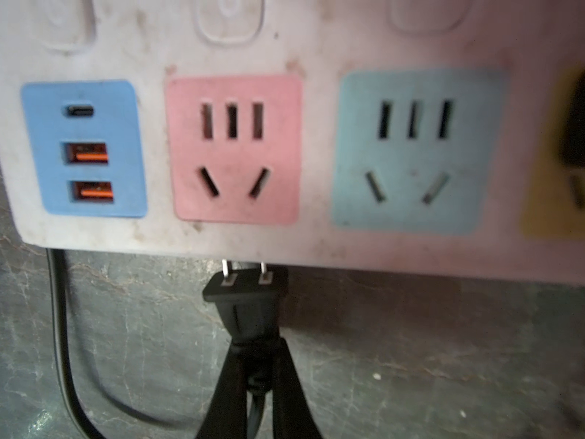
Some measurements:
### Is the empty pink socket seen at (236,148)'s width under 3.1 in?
yes

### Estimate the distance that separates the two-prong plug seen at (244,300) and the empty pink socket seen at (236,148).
They're about 1.8 in apart.

